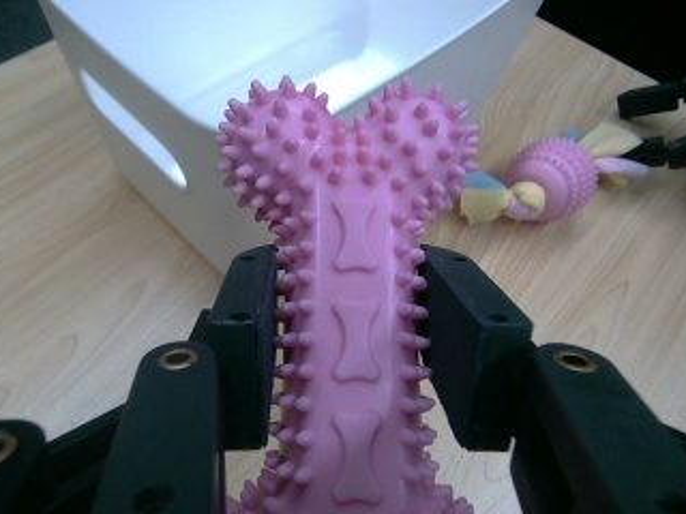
Q1. Could you estimate how far the pink spiky bone toy at 352,268 is from the camera? Roughly is fine. Answer in a sentence.
A1. Measured from the camera, the pink spiky bone toy at 352,268 is 8 cm away.

Q2. What is the depth value of point 408,328? Roughly is fine. Answer in a sentence.
A2. The distance between the lens and point 408,328 is 8 cm.

Q3. Compute the depth of point 652,328 in camera coordinates. Roughly is fine. Answer in a sentence.
A3. The distance between the lens and point 652,328 is 32 cm.

Q4. Distance, point 457,410 to the pink spiky bone toy at 352,268? Roughly is fine. Answer in a sentence.
A4. Point 457,410 and the pink spiky bone toy at 352,268 sit about 3 cm from each other.

Q5. What is the distance between the camera and point 457,410? Roughly is fine. Answer in a sentence.
A5. The range from the camera to point 457,410 is 8 cm.

Q6. Tell me the distance from the viewpoint to point 678,108. Roughly is fine. Answer in a sentence.
A6. Point 678,108 has a depth from the camera of 40 cm.

